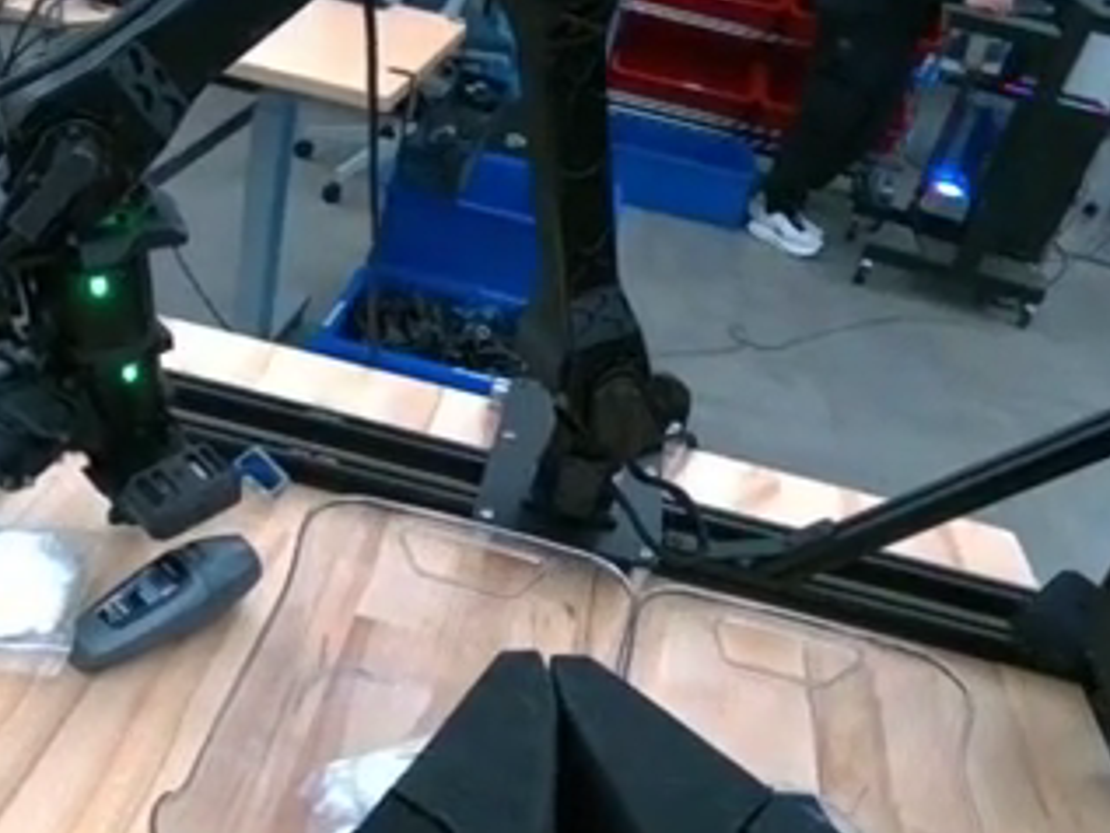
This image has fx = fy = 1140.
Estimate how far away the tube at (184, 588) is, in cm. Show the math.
Real span ≈ 11.2 cm
Opposite edges: (72, 645), (254, 554)
Apparent span = sqrt((254 - 72)^2 + (645 - 554)^2) = 203 px
Distance from the camera = focal length * real span / apparent span = 1140 * 11.2 / 203 = 62.9 cm
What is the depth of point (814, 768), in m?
0.643
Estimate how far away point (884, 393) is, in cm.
321.6
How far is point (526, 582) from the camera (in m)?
0.731
